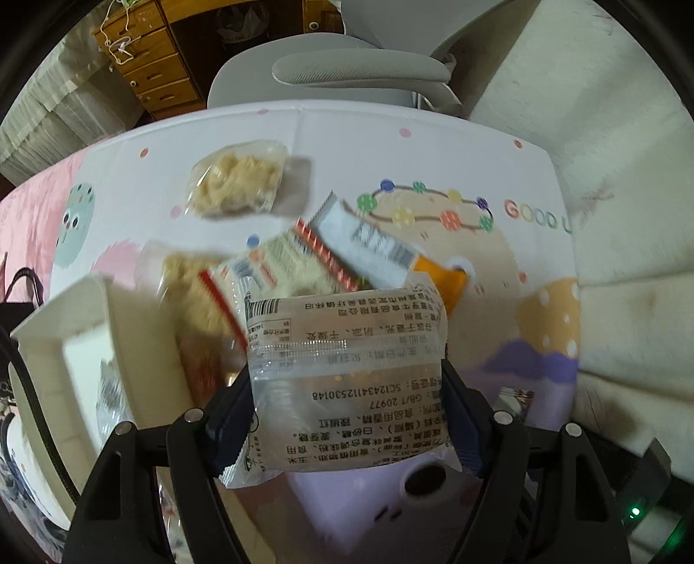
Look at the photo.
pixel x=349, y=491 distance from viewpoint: 18.4 centimetres
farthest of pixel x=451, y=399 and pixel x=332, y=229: pixel x=332, y=229
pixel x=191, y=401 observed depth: 17.7 centimetres
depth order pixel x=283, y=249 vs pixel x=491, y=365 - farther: pixel x=491, y=365
